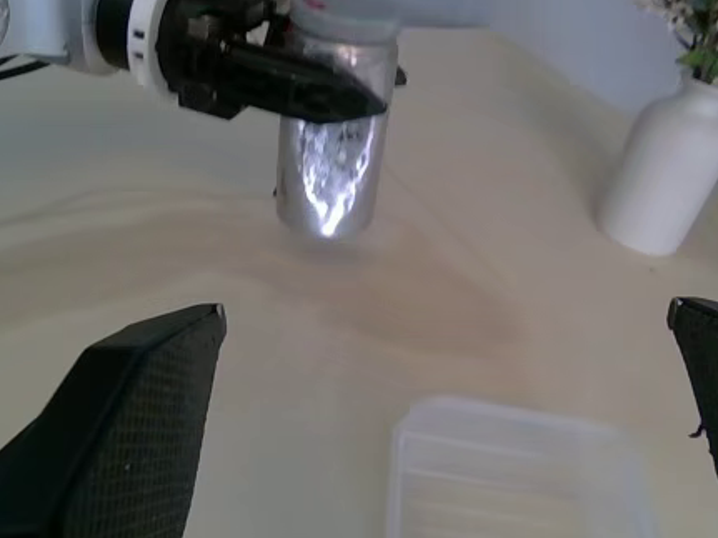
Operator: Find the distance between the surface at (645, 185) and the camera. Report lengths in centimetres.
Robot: About 50.8 cm.
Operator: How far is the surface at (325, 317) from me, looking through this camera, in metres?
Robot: Estimated at 0.394 m.
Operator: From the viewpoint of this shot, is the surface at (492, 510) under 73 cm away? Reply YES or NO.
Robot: YES
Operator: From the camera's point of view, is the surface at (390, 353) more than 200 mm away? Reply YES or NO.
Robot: YES
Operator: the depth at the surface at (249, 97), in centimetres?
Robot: Estimated at 32.7 cm.
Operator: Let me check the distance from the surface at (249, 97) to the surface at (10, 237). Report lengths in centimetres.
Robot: It's about 18.0 cm.
